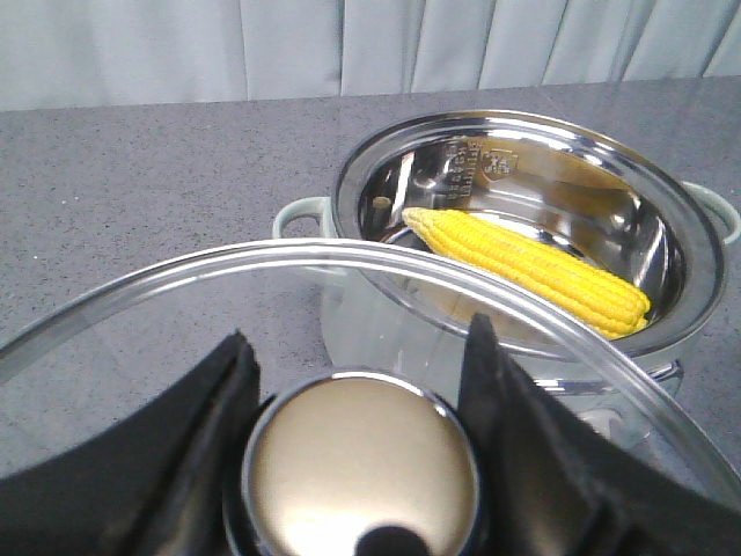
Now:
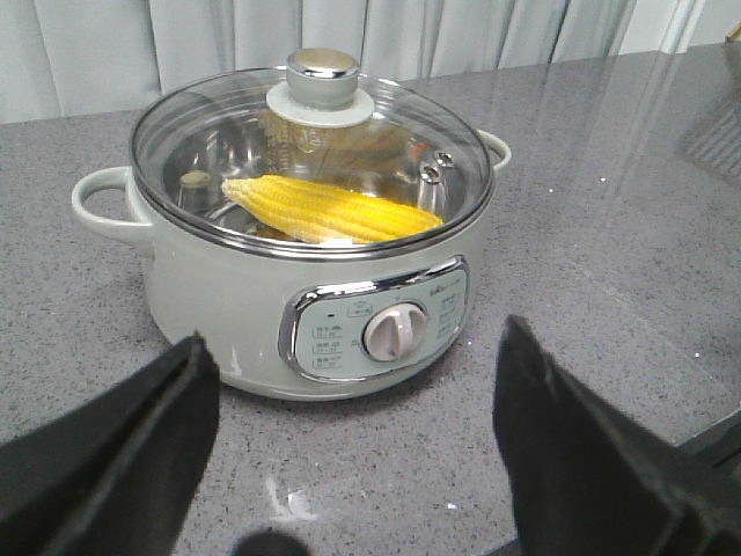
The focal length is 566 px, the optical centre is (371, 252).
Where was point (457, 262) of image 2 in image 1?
[673, 368]
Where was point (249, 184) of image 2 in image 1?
[431, 218]
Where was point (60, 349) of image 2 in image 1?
hidden
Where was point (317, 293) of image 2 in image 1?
hidden
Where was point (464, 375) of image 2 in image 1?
hidden
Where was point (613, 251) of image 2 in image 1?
out of view
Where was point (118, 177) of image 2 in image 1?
[315, 207]
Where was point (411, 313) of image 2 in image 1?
[611, 420]
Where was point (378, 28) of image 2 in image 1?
[574, 25]
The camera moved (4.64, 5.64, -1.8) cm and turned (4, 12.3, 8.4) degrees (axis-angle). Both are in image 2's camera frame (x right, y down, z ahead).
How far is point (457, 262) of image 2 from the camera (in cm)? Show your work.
Match in image 1: (673, 368)
Lens distortion: small
Without the rotation = (673, 368) rotated by (-4, -12.3, -8.4) degrees = (549, 364)
Disparity in y = 364 - 262 = 102 px
Pixels from centre = 364 - 252 = 112 px
Depth = (focal length × move down - pixels from centre × move ahead) / disparity = (566 × 5.64 - 112 × (-1.8)) / 102 = (3192.24 - (-201.6)) / 102 = 3393.84 / 102 = 33.3 cm
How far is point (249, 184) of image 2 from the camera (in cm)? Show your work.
Match in image 1: (431, 218)
Lens distortion: small
Without the rotation = (431, 218) rotated by (-4, -12.3, -8.4) degrees = (307, 258)
Disparity in y = 258 - 184 = 74 px
Pixels from centre = 258 - 252 = 6 px
Depth = (focal length × move down - pixels from centre × move ahead) / disparity = (566 × 5.64 - 6 × (-1.8)) / 74 = (3192.24 - (-10.8)) / 74 = 3203.04 / 74 = 43.3 cm
